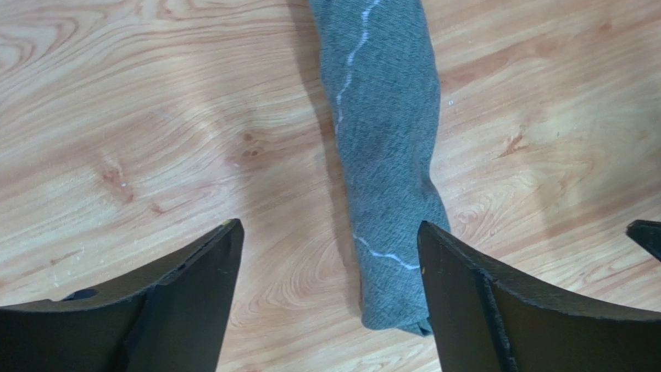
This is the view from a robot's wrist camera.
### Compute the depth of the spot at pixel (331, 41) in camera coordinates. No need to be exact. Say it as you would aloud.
Eight inches.

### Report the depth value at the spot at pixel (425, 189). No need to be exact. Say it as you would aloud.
Nine inches.

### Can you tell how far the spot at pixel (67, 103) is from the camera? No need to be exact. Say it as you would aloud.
Nine inches.

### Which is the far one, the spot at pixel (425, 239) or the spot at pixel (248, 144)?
The spot at pixel (248, 144).

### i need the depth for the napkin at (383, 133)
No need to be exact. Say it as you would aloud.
Eight inches.

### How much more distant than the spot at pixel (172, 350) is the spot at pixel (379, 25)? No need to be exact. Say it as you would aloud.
Five inches.

